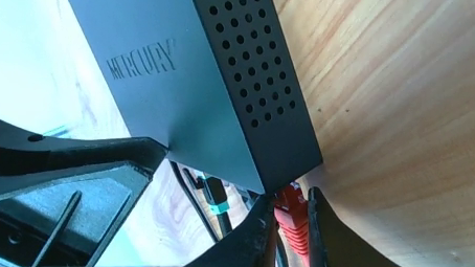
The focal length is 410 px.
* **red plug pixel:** (294, 213)
